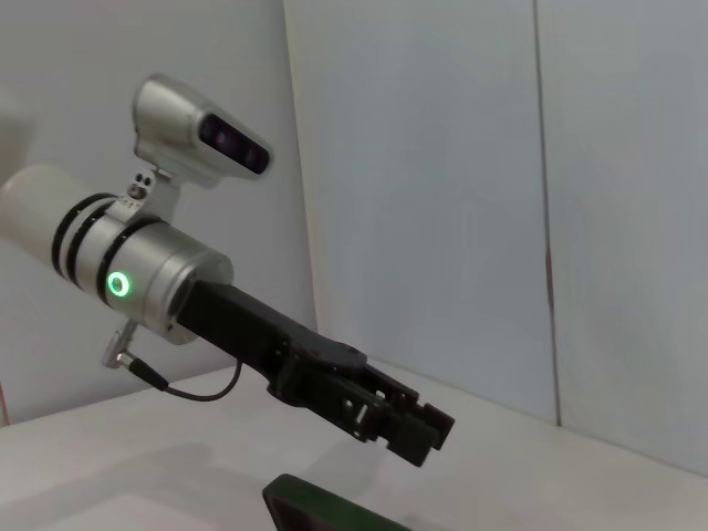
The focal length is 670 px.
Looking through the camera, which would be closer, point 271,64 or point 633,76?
point 633,76

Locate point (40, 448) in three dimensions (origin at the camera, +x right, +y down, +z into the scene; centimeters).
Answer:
(-29.7, 16.8, 62.5)

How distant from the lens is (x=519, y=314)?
22.81 inches

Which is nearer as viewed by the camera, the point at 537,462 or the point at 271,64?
the point at 537,462

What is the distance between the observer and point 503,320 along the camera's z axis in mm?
596

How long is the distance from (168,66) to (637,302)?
54.8 cm

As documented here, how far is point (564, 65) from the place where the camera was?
0.500 metres

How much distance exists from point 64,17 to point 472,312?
502 millimetres

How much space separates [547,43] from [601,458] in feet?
1.034

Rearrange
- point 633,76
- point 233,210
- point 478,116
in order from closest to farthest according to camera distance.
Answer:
point 633,76 < point 478,116 < point 233,210

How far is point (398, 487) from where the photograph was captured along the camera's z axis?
49.9 centimetres

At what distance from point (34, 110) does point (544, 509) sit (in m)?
0.596

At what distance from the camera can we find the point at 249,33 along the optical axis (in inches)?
31.26

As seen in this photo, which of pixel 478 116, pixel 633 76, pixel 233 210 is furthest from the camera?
pixel 233 210

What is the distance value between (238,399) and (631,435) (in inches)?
15.21

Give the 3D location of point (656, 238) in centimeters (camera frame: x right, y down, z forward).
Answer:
(20.1, -2.0, 46.1)

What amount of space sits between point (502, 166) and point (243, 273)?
1.247 ft

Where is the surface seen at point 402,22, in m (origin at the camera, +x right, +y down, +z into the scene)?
(0.039, -0.233, 0.642)

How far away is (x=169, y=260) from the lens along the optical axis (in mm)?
359

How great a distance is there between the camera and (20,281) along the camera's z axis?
0.687 metres

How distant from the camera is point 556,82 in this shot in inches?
19.95

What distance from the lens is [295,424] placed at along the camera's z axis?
0.628m

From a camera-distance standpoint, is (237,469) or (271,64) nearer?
(237,469)
